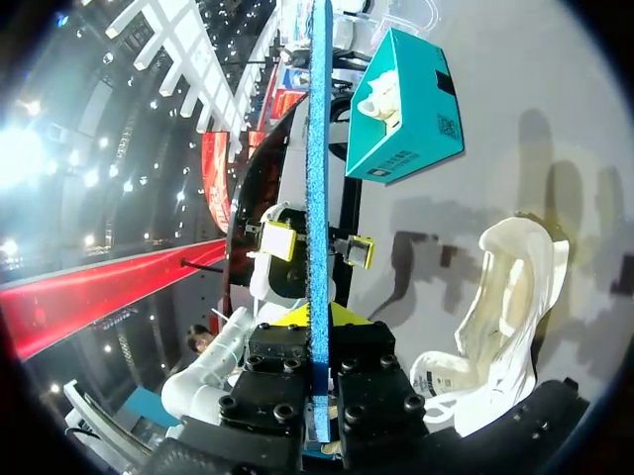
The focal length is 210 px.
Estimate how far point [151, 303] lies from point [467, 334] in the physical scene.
6.91m

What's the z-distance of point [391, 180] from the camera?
0.61m

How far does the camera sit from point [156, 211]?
4.57m

